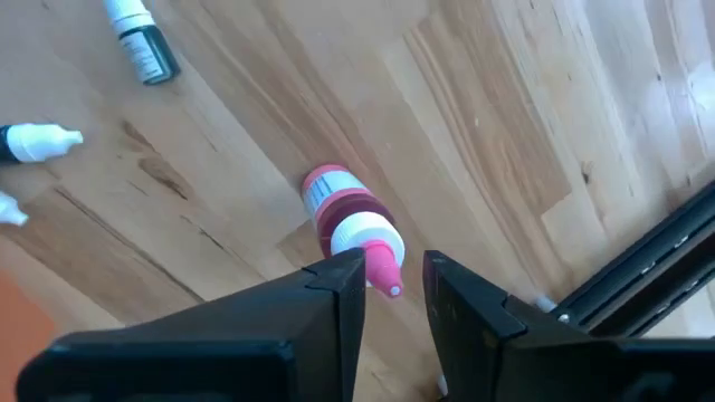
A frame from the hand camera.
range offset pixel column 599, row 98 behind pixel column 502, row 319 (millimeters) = 193
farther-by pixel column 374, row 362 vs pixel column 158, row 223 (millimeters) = 70
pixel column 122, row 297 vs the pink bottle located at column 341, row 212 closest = pink bottle located at column 341, row 212
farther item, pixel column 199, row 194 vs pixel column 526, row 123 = pixel column 526, row 123
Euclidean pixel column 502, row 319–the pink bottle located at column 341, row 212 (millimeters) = 92
